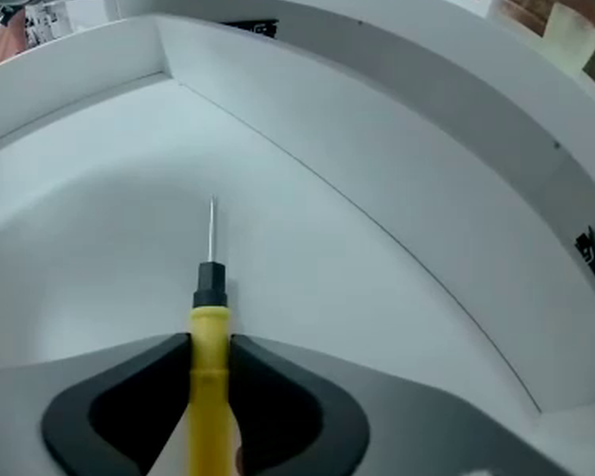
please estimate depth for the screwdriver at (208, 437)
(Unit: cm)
8.5cm
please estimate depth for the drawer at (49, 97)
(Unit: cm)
15.1cm
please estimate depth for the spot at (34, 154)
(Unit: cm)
13.0cm
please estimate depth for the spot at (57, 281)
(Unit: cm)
9.5cm
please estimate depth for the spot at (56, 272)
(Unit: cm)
9.7cm
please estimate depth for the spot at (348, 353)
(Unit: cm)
12.9cm
